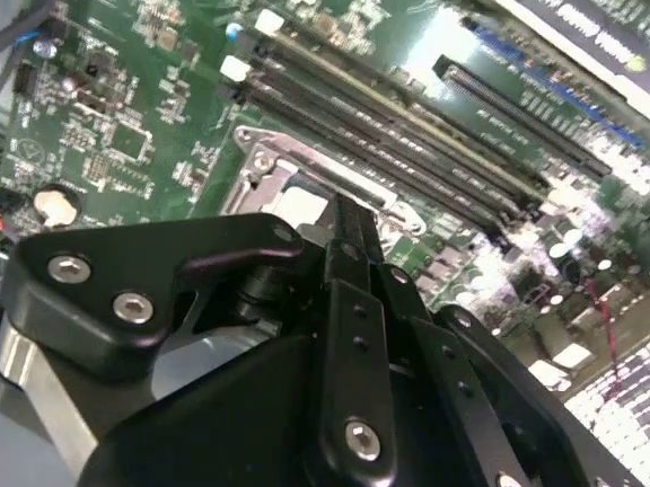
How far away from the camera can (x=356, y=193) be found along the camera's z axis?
216mm

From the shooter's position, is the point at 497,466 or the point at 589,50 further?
the point at 589,50

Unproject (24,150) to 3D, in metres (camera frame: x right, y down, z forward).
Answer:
(-0.144, -0.045, 0.208)

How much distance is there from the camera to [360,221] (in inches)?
5.83

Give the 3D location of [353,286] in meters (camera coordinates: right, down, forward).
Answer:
(0.006, 0.010, 0.101)

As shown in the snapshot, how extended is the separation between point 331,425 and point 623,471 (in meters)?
0.064

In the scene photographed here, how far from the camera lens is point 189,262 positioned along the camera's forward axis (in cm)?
8.6

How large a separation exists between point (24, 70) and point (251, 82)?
0.322 feet

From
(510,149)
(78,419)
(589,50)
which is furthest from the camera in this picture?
(510,149)

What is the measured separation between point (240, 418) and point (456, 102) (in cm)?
16.9

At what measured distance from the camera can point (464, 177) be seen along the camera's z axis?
0.211m

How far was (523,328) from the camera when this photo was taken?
0.262 m

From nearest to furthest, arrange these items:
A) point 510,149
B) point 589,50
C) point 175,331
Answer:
point 175,331, point 589,50, point 510,149

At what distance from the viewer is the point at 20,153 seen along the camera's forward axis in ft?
0.686

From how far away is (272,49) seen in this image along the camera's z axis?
0.177 metres

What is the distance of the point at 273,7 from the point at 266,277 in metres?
0.122

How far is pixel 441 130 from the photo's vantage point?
0.199m

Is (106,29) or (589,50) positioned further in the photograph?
(106,29)

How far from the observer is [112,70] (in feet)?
0.616

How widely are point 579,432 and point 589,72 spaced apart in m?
0.090

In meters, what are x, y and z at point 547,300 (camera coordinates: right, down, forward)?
(0.120, 0.031, 0.241)

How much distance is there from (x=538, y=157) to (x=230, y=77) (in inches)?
5.57

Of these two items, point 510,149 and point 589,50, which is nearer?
point 589,50
